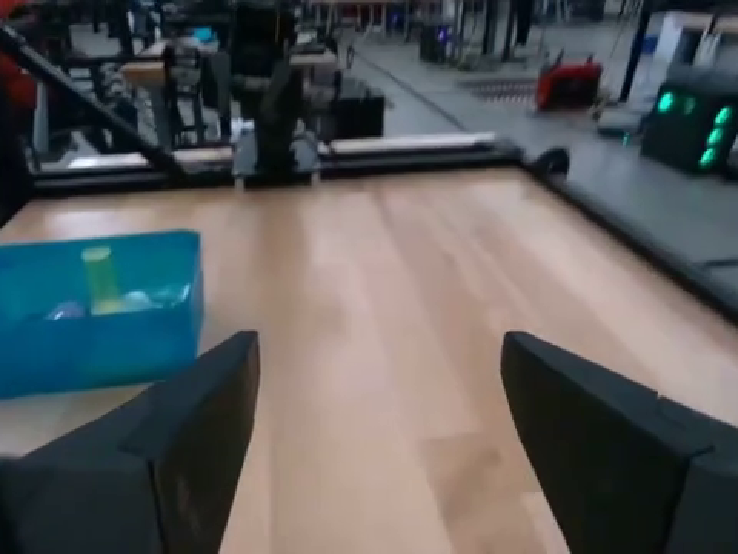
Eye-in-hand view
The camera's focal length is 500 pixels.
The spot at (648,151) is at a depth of 3.098 metres.
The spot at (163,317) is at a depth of 0.332 metres.
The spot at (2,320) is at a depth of 0.400 metres.
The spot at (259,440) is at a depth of 0.317 metres.
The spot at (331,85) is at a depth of 0.525 metres.
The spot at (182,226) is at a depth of 0.597 metres.
